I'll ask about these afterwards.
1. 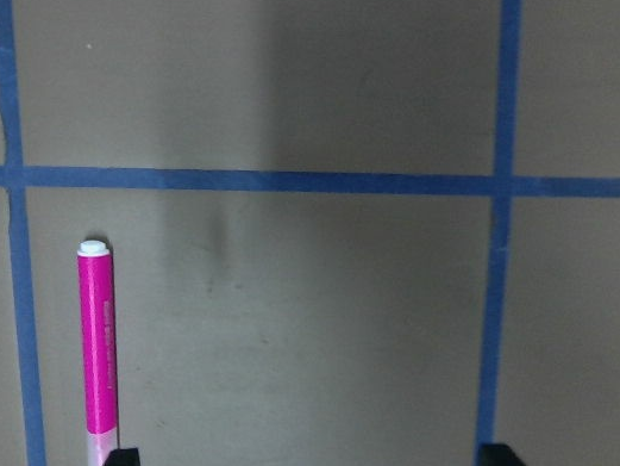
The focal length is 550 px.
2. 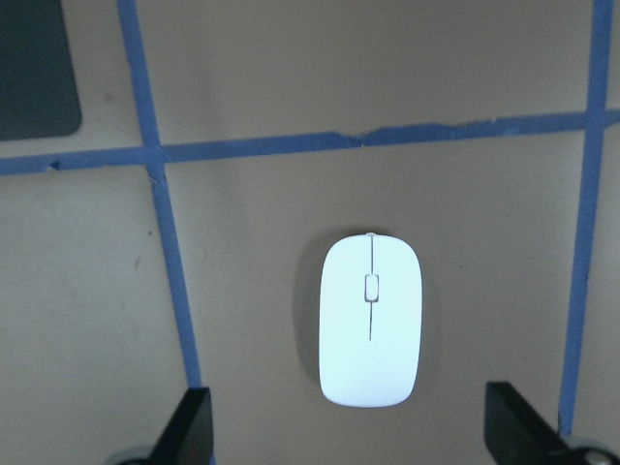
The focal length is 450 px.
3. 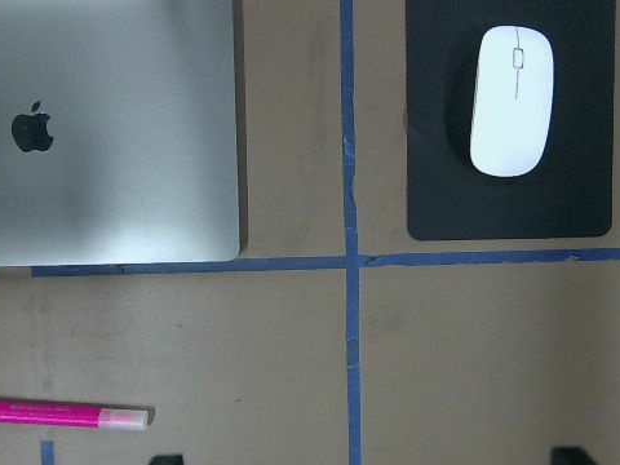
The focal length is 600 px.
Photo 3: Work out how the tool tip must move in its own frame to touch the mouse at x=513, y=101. Right: 0.132 metres, then up: 0.134 metres, then forward: 0.304 metres.
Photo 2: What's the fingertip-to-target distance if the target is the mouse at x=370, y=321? Around 0.096 metres.
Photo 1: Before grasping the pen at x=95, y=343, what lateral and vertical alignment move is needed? Left: 0.098 metres, then up: 0.001 metres.
